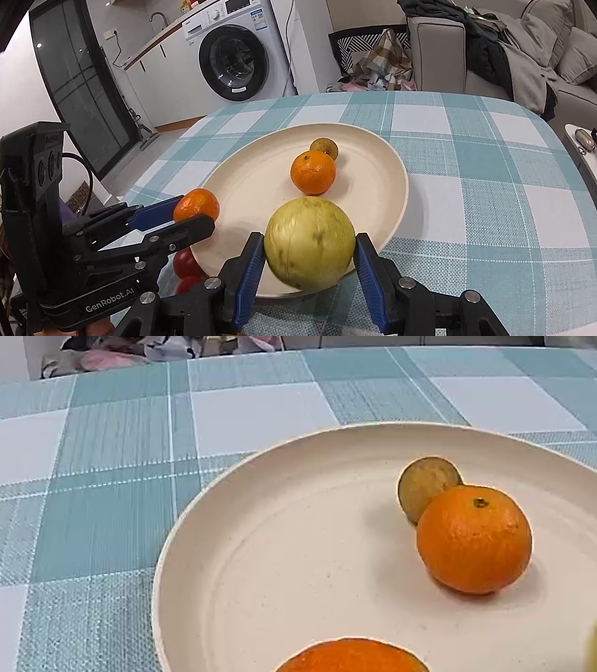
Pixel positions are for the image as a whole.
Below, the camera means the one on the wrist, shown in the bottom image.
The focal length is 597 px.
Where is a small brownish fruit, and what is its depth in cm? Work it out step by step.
Location: (428, 484)
Opposite edges: (399, 505), (449, 461)
Size in pixels = √((449 - 399)² + (505 - 461)²) = 67 px
True size ≈ 2.6 cm
Distance from the camera = focal length × true size / size in pixels = 597 × 2.6 / 67 = 23.2 cm
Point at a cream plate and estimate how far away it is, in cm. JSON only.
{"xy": [268, 576], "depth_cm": 21.0}
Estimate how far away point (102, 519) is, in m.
0.24
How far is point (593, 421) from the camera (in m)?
0.34
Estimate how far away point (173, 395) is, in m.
0.33
